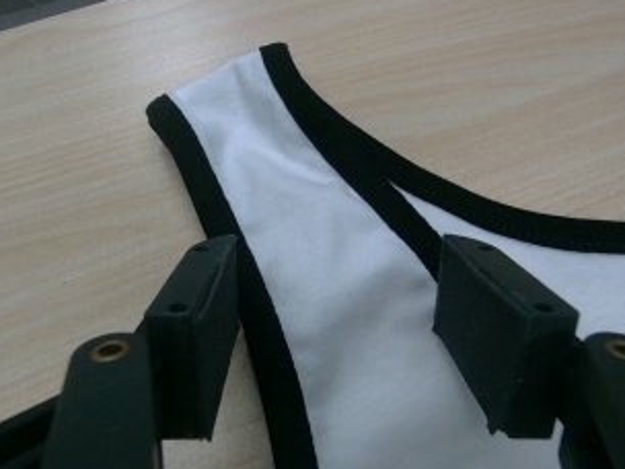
Operator: What is the distance between the camera and pixel (438, 251) (m)? Leave out the unit.
Robot: 0.104
Operator: What is the distance between the camera and pixel (465, 138) (m)? Leave out the unit.
Robot: 0.142
Operator: What is the distance between the camera and pixel (459, 340) (m)? Leave out the unit.
Robot: 0.086
Operator: What is the distance between the camera and pixel (72, 81) (m)? Leave out the unit.
Robot: 0.164
Operator: What is the distance between the camera and pixel (395, 149) (m)? Leave out the unit.
Robot: 0.142
Operator: What is the distance between the camera and pixel (340, 258) (m)? Leave out the unit.
Robot: 0.102
Operator: Could you work out the distance between pixel (72, 81) and pixel (340, 258) (m)? Leave out the unit.
Robot: 0.130
Operator: Distance of pixel (586, 161) from the lens (m)? Leave out the unit.
Robot: 0.137
